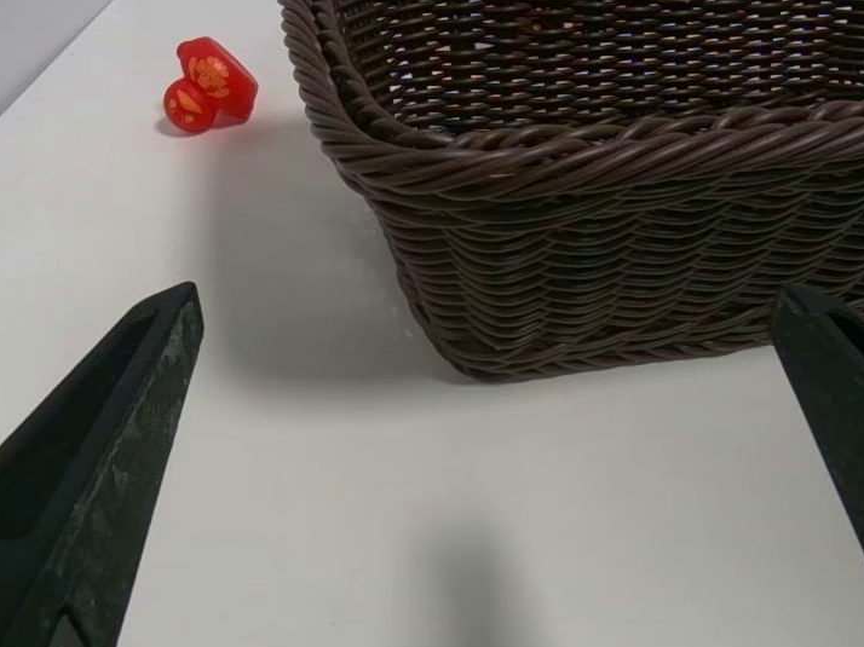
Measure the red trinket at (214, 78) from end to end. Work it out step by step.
True size ~ 5.2 cm
Opposite edges: (200, 133), (223, 48)
Apparent size = sqrt((223 - 200)**2 + (133 - 48)**2) = 88 px
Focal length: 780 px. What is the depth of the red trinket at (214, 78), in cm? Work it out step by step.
Distance from the camera = focal length * true size / apparent size = 780 * 5.2 / 88 = 46.1 cm
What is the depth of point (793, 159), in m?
0.201
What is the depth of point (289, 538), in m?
0.250
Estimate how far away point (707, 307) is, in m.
0.275
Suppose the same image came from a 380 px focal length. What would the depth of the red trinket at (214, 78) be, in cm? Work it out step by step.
Distance from the camera = focal length * true size / apparent size = 380 * 5.2 / 88 = 22.5 cm
